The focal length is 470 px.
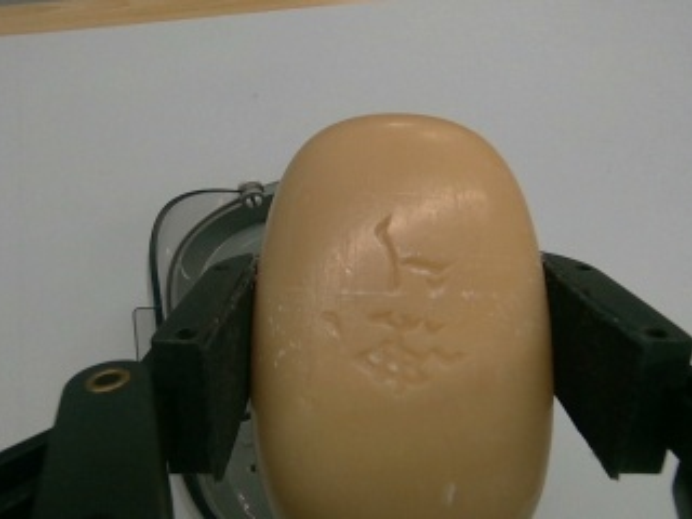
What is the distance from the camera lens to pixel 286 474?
0.076 meters

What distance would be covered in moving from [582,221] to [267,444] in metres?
0.224

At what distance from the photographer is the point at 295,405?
0.077 metres

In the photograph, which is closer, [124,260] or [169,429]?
[169,429]

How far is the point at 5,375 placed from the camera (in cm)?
18.4

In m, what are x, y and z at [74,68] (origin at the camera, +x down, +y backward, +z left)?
(-0.117, -0.285, 0.166)

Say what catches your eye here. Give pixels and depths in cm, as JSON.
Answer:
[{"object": "soap bar", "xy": [403, 325], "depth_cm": 7.8}]

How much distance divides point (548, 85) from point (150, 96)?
9.93 inches

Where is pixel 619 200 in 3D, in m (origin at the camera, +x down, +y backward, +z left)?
(-0.033, -0.258, -0.151)

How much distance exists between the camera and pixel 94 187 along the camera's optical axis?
0.237m

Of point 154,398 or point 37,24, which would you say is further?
point 37,24

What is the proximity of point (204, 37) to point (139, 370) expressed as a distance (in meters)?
0.299

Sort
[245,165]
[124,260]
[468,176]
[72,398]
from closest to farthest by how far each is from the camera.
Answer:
[72,398], [468,176], [124,260], [245,165]

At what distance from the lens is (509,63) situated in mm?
319

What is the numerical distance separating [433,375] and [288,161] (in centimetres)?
20.0

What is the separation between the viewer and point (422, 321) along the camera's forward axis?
7.8 cm

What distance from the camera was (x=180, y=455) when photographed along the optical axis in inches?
2.76

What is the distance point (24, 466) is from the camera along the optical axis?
0.063 meters
